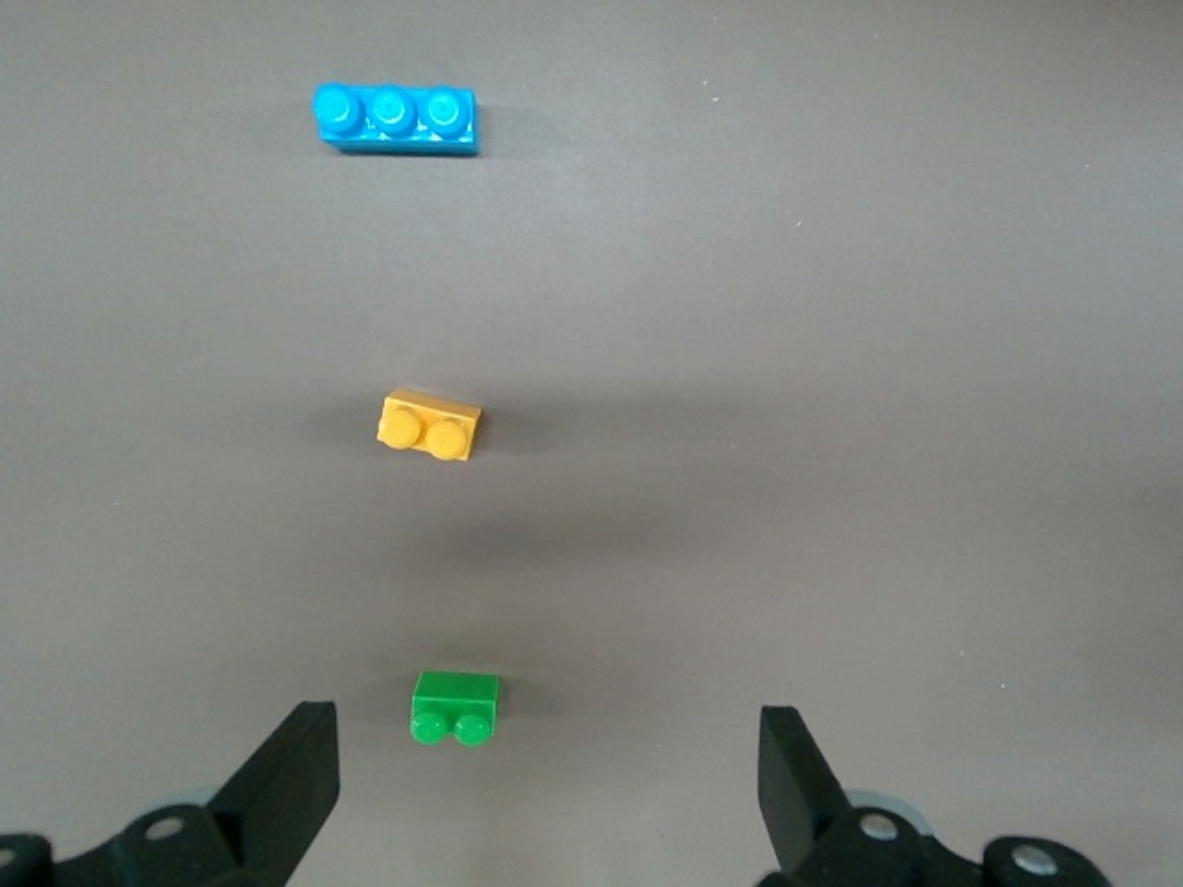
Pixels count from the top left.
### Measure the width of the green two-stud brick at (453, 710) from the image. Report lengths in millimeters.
To grasp the green two-stud brick at (453, 710), the gripper must open about 64 millimeters.

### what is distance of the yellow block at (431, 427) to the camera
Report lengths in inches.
The distance between the lens and the yellow block at (431, 427) is 18.7 inches.

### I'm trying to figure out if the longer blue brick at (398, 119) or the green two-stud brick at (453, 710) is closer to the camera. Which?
Comparing the longer blue brick at (398, 119) and the green two-stud brick at (453, 710), the smaller distance from the camera belongs to the longer blue brick.

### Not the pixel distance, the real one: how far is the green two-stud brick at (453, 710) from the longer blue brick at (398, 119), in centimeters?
As the crow flies, the green two-stud brick at (453, 710) to the longer blue brick at (398, 119) is 41.0 centimeters.

